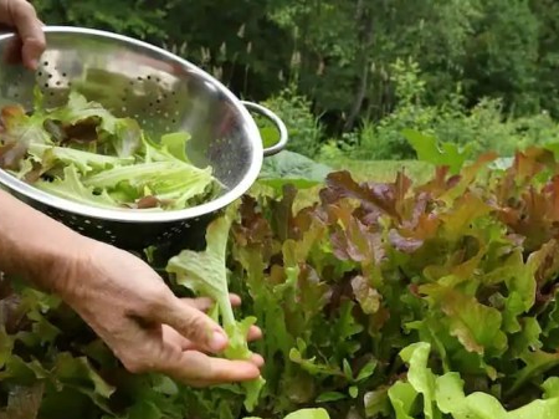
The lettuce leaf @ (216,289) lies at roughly 39 inches from the camera.
